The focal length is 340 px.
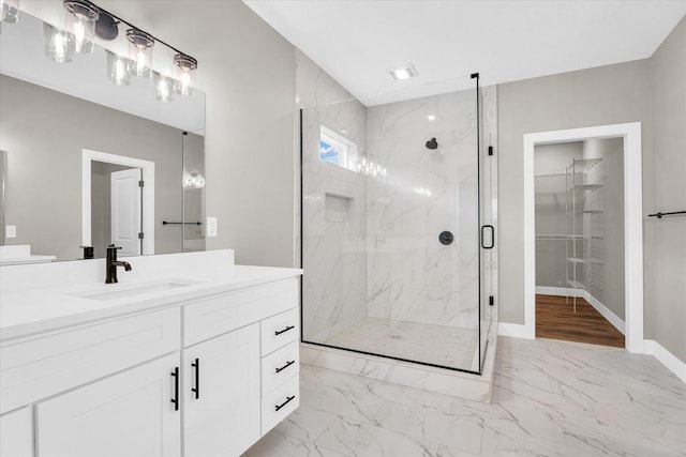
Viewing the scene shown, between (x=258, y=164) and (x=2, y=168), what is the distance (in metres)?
1.40

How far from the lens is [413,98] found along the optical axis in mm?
2867

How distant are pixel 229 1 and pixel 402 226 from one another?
1.99 metres

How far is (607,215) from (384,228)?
130 inches

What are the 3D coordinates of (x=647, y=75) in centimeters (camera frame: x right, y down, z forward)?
(261, -131, 294)

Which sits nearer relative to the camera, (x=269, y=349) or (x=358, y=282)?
(x=269, y=349)

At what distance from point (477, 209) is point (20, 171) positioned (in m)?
2.47

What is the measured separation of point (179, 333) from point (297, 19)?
225 centimetres

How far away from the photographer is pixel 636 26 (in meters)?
2.50

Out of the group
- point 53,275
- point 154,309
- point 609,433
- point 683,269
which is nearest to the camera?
point 154,309

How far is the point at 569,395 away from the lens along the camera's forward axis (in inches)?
86.1

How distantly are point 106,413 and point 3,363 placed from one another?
12.2 inches

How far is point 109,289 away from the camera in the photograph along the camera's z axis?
4.37 ft

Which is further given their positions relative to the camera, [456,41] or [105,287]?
[456,41]

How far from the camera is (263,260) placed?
97.5 inches

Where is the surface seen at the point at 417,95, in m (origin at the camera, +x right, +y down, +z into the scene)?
(0.62, -1.11, 2.88)

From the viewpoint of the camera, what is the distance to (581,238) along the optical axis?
5.15 metres

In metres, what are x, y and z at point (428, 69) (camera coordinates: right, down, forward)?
(0.78, -1.46, 3.14)

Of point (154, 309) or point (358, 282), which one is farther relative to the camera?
point (358, 282)

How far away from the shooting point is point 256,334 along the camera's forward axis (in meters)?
1.53

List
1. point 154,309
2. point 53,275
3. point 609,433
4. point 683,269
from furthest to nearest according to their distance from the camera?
point 683,269 → point 609,433 → point 53,275 → point 154,309

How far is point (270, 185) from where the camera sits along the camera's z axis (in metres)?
2.56

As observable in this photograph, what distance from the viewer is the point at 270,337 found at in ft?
5.29
